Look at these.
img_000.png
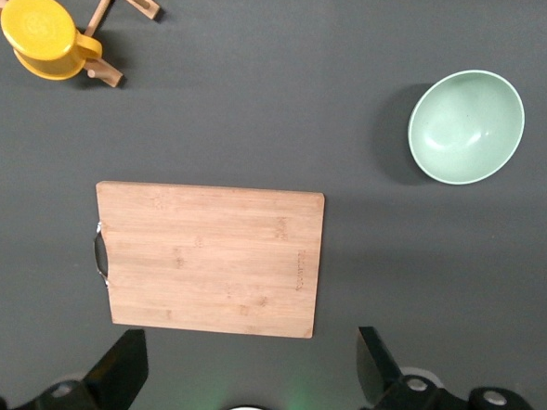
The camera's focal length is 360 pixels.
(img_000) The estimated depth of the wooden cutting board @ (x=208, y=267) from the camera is 548 millimetres.
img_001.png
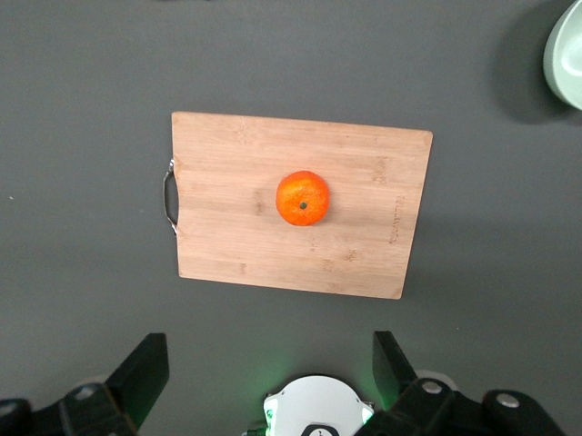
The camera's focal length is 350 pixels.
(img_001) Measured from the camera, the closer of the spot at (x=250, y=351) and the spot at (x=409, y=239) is the spot at (x=409, y=239).
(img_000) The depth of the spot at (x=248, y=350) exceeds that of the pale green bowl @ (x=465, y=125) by 127 millimetres.
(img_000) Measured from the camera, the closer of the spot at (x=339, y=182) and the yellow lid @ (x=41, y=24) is the yellow lid @ (x=41, y=24).
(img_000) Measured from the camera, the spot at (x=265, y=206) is 515 millimetres away.
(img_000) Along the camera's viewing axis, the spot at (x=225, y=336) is 594 millimetres out.
